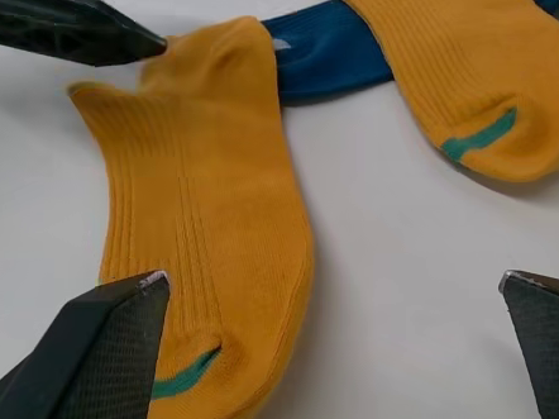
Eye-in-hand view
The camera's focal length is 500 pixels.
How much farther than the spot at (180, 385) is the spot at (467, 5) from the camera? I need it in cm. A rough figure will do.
10 cm
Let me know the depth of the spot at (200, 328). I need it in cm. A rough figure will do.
15 cm
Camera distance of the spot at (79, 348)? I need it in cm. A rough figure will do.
7 cm
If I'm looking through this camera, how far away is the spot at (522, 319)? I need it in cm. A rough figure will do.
9 cm
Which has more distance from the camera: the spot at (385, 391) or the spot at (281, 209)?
the spot at (281, 209)
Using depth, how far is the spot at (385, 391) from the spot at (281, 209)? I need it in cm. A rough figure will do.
8 cm
